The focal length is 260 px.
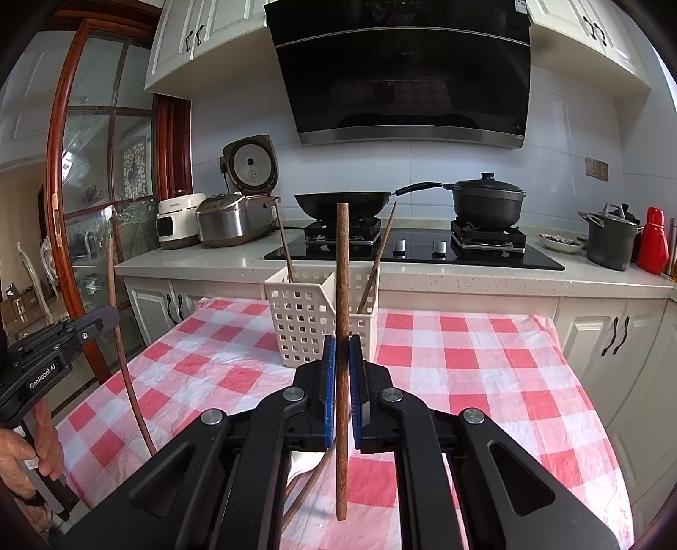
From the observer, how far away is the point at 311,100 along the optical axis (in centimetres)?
80.3

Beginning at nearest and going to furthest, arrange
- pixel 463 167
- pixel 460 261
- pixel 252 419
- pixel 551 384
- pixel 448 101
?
pixel 252 419 → pixel 551 384 → pixel 460 261 → pixel 448 101 → pixel 463 167

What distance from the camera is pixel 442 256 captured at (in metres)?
0.597

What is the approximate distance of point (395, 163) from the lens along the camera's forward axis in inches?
38.55

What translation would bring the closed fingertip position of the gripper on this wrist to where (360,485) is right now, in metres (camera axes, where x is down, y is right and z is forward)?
(0.169, 0.019, 0.072)

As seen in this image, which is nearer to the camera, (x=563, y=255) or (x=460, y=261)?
(x=460, y=261)

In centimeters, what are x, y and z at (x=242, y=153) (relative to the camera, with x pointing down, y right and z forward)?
(-55.2, -42.8, 99.3)

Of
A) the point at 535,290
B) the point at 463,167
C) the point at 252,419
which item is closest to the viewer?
the point at 252,419

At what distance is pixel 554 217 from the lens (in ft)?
2.813

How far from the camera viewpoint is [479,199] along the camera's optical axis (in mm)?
620

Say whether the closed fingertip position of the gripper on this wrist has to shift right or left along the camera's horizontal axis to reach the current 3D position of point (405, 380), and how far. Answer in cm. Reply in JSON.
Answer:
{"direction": "right", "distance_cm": 9.3}

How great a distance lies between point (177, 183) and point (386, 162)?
1.138m

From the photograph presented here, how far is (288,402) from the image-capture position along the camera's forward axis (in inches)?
2.91

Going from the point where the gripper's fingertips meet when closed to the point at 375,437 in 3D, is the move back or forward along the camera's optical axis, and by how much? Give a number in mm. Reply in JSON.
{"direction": "back", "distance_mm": 63}

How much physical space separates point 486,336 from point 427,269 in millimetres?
185

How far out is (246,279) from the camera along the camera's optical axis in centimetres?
61.9

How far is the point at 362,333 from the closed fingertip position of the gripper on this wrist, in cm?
21.5

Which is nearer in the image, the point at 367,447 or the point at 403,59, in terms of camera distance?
the point at 367,447

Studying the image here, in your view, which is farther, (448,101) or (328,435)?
(448,101)

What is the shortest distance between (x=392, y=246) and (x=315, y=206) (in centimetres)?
25.3

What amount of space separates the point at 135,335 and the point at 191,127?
4.016 feet

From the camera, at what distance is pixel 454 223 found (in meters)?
0.784

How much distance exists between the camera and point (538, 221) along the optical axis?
0.890m

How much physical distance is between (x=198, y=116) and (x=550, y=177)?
5.926ft

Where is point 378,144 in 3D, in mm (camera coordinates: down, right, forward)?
(-559, 160, 966)

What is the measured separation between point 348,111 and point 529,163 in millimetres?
789

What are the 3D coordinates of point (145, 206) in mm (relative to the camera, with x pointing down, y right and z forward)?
(-443, -1175, 1215)
